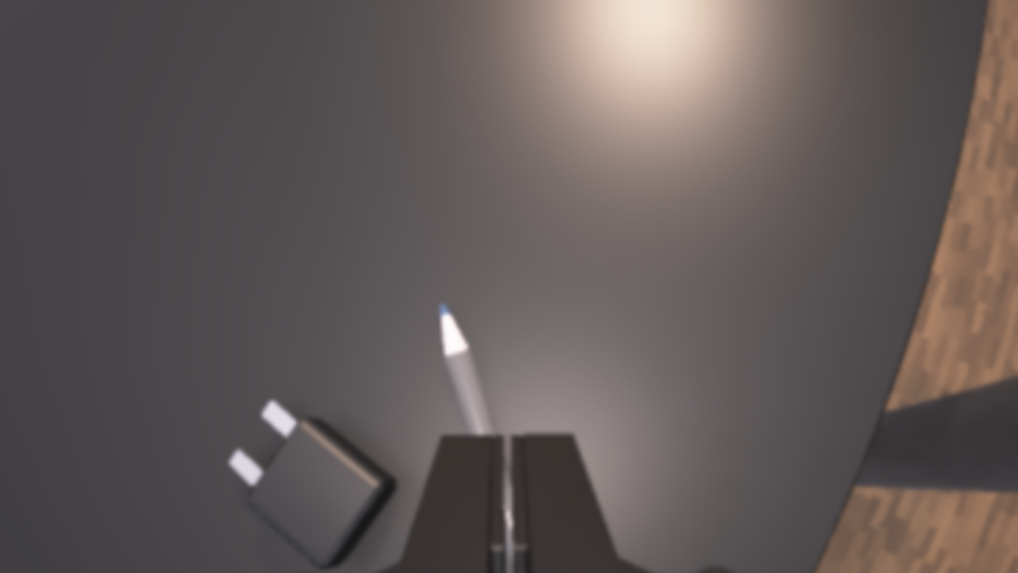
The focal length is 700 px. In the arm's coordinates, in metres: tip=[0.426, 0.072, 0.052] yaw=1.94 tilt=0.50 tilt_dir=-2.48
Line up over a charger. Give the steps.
Charger: at (316, 488)
Spot straight below the gripper: (561, 463)
Offset right in the picture ≈ -0.078 m
Offset up in the picture ≈ -0.007 m
Picture right, in the arm's axes = (cos(yaw), sin(yaw)) = (cos(1.94), sin(1.94)) = (-0.361, 0.933)
Picture up, in the arm's axes = (-sin(yaw), cos(yaw)) = (-0.933, -0.361)
Move = offset right × picture right + offset up × picture up = -0.078 × (-0.361, 0.933) + (-0.007) × (-0.933, -0.361) = (0.035, -0.070) m
Goal = tip + move = (0.426, 0.072) + (0.035, -0.070) = (0.461, 0.002) m
Distance to move = √(0.035² + (-0.070)²) = 0.078 m
Lined up before the move (within 0.02 m)? 0.078 ≥ 0.02, so no
